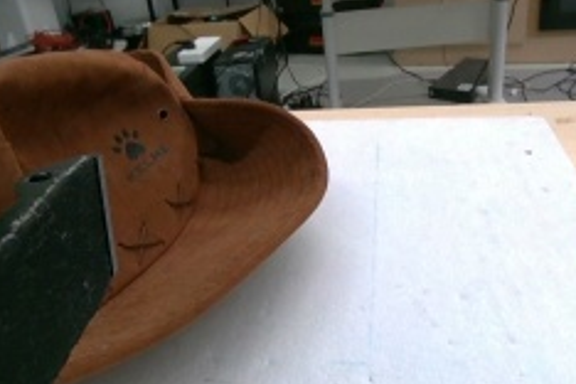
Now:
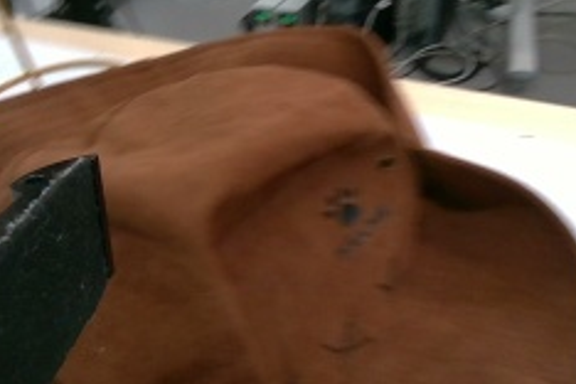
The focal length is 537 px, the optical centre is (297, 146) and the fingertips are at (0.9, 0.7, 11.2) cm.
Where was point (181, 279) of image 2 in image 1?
out of view
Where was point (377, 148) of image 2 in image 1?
[153, 99]
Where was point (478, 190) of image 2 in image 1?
[243, 129]
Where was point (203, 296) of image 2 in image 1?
out of view
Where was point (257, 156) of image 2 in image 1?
[33, 64]
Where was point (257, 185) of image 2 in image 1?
[35, 87]
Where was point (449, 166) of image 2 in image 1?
[215, 110]
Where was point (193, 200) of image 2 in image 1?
out of view
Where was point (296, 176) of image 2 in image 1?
[82, 111]
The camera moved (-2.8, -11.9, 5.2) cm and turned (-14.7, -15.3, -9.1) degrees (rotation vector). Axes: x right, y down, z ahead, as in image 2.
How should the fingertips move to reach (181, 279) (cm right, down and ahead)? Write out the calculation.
Match in image 1: out of view, so can't triangulate
Depth by eye: about 18.7 cm
Right of the camera = (x - centre x) * depth / focal length = (181 - 297) * 18.7 / 537 = -4.0 cm
Down from the camera = (y - centre y) * depth / focal length = (279 - 146) * 18.7 / 537 = 4.6 cm
From the fingertips = (right, down, depth) - fingertips = (-4.0, 4.6, 18.7) - (0.9, 0.7, 11.2) = (-4.9, 3.9, 7.5) cm
Between the fingers? no
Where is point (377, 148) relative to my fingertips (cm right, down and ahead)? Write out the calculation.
Match in image 1: (153, 99)
Lens distortion: small
With the camera's turn undone = (153, 99) rotated by (14.7, 15.3, 9.1) degrees = (316, -54)
Shift in y = -54 - 148 = -202 px
Pixels from centre = -54 - 146 = -200 px
Depth = (focal length * move down - pixels from centre * move ahead) / shift = (537 * (-11.9) - (-200) * 5.2) / (-202) = (-6390.3 - (-1040)) / (-202) = -5350.3 / (-202) = 26.5 cm
Right of the camera = (x - centre x) * depth / focal length = (377 - 297) * 26.5 / 537 = 3.9 cm
Down from the camera = (y - centre y) * depth / focal length = (148 - 146) * 26.5 / 537 = 0.1 cm
From the fingertips = (right, down, depth) - fingertips = (3.9, 0.1, 26.5) - (0.9, 0.7, 11.2) = (3.0, -0.6, 15.3) cm
Between the fingers? no
